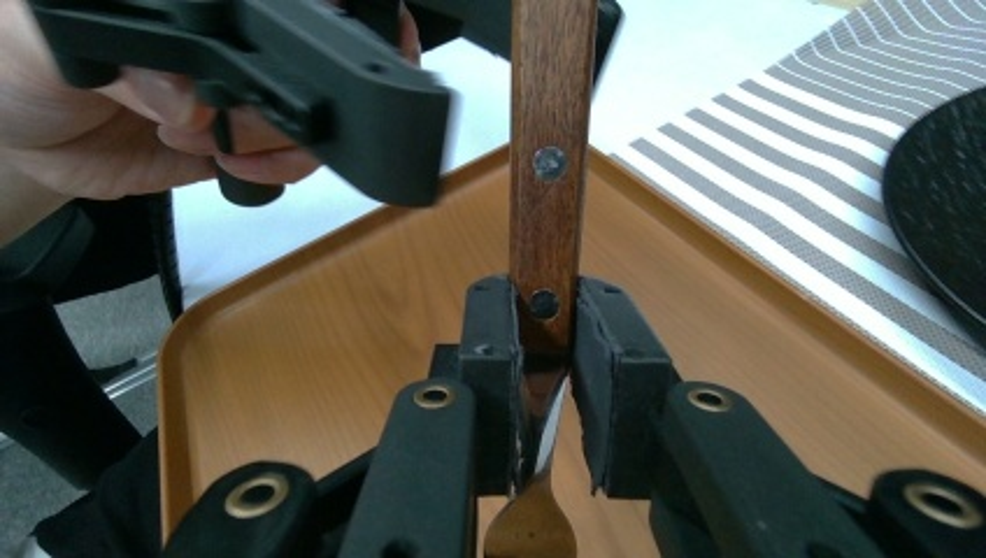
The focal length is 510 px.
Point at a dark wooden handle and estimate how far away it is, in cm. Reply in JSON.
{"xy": [563, 75], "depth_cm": 7.7}
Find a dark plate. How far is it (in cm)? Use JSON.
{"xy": [936, 163], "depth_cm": 23.5}
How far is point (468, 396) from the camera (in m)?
0.07
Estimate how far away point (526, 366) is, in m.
0.09
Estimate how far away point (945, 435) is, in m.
0.17
